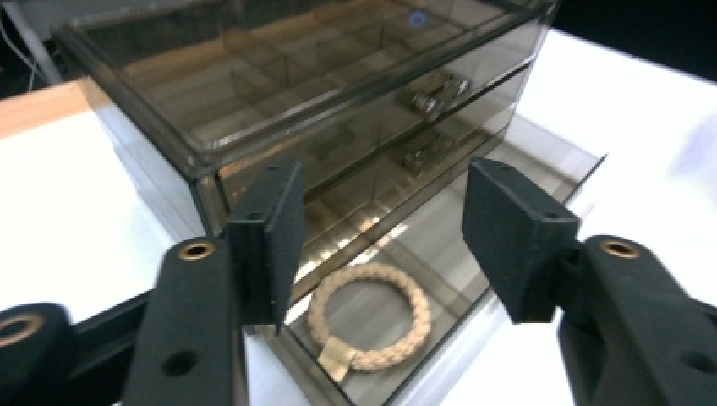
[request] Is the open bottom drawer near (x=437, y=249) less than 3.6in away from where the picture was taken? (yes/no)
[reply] No.
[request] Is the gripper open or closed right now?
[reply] Open
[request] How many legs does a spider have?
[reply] Eight
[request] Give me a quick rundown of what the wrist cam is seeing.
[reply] A smoky, see-through drawer box sits on a white surface, with its bottom drawer pulled out. A tan braided ring lies in that drawer. Black gripper fingers come in from both sides of the frame.
